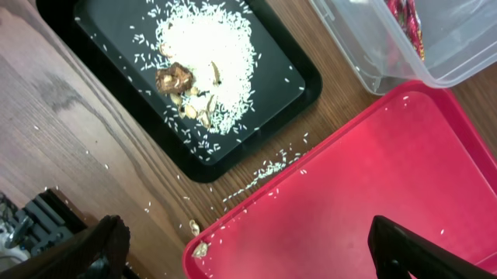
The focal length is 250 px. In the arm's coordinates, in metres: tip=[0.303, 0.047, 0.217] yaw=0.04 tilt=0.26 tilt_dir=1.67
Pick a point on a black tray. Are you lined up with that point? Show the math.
Black tray: pixel (97, 34)
Where the gripper would land: (251, 131)
Offset right in the image: about -0.184 m
Offset up in the image: about 0.114 m
Image right, in the arm's axes = (cos(yaw), sin(yaw)) = (cos(0.04), sin(0.04)) = (0.999, 0.040)
Image up, in the arm's axes = (-sin(yaw), cos(yaw)) = (-0.040, 0.999)
Move = offset right * image right + offset up * image up = -0.184 * (0.999, 0.040) + 0.114 * (-0.040, 0.999) = (-0.188, 0.107) m
New position = tip + move = (0.303, 0.047) + (-0.188, 0.107) = (0.115, 0.154) m
Distance to move = sqrt((-0.188)^2 + 0.107^2) = 0.216 m
Lined up (within 0.02 m)? 0.216 >= 0.02, so no
